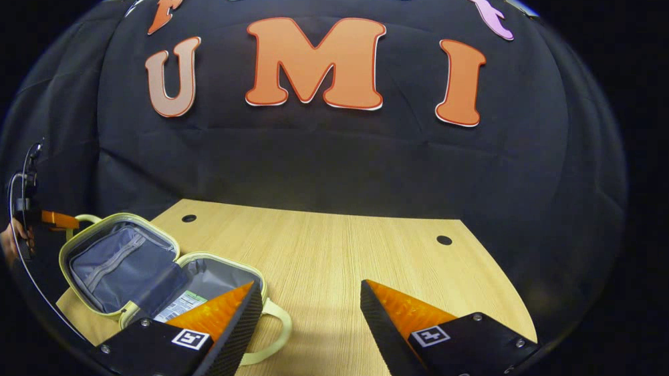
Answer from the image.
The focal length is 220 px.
How far does the camera sit from the suitcase @ (x=144, y=274) (inches)? Tell me briefly. Answer: The depth of the suitcase @ (x=144, y=274) is 11.2 in.
how much further is the surface at (x=275, y=248) than the surface at (x=195, y=325) from the cam
In inches, please. Use a full sentence. Answer: From the camera, the surface at (x=275, y=248) is more distant than the surface at (x=195, y=325) by 17.7 in.
What distance is the surface at (x=477, y=109) from the camera at (inches)? Use a full sentence. Answer: By my estimate, the surface at (x=477, y=109) is 18.3 in from the camera.
Please estimate how far the surface at (x=280, y=196) lies from the desk @ (x=344, y=281). In inches, please. Use a full sentence. Answer: The estimated distance from the desk @ (x=344, y=281) to the surface at (x=280, y=196) is 14.4 in.
Camera-to-desk @ (x=344, y=281) range (inches)? Use a full sentence. Answer: The camera sees the desk @ (x=344, y=281) at a depth of 17.0 in.
So how far away from us is the surface at (x=419, y=145) in this picture (inches)? Use a full sentence. Answer: In this image, the depth of the surface at (x=419, y=145) is roughly 21.4 in.
What is the depth value of the surface at (x=395, y=278) (inches)? Use a full sentence. Answer: The surface at (x=395, y=278) lies at roughly 17.4 in from the camera.
What's the distance to the surface at (x=283, y=174) from the camera position (inches)? Use a full sentence. Answer: Along the camera's viewing axis, the surface at (x=283, y=174) is 24.3 in out.
